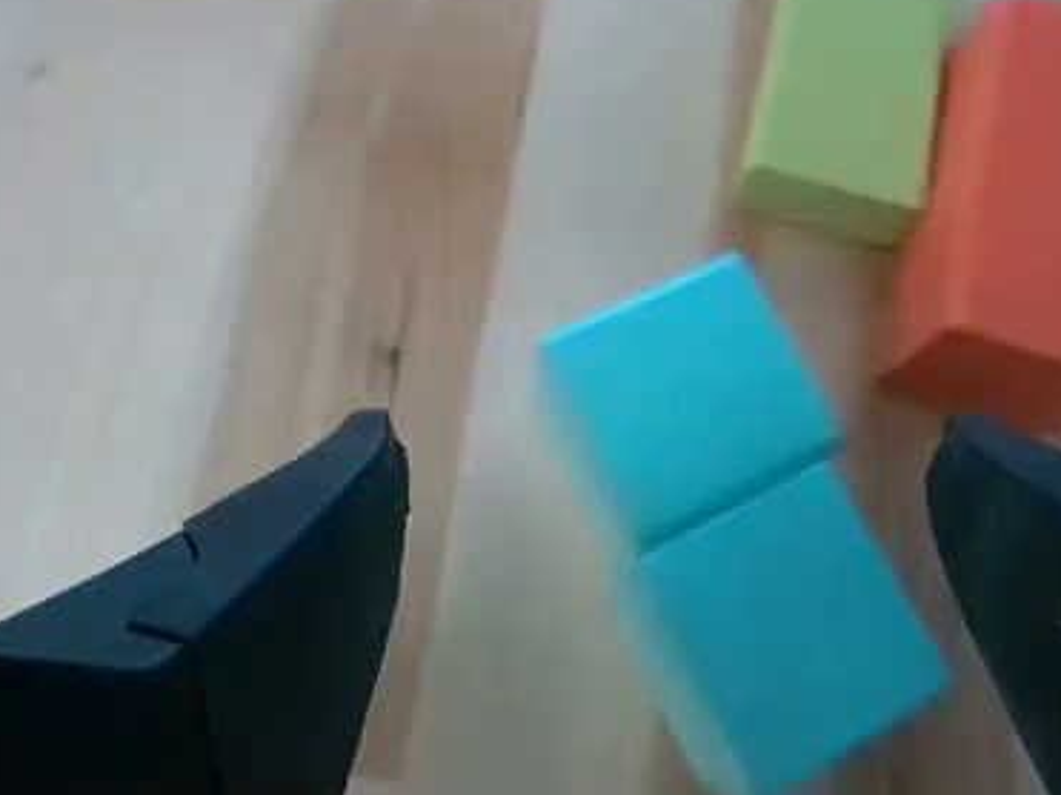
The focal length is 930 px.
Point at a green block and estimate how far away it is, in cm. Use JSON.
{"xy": [856, 61], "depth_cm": 16.2}
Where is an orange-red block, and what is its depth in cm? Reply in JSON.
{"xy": [1033, 204], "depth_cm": 13.9}
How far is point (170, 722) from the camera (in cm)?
5.6
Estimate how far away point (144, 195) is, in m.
0.159
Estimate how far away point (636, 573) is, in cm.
11.6
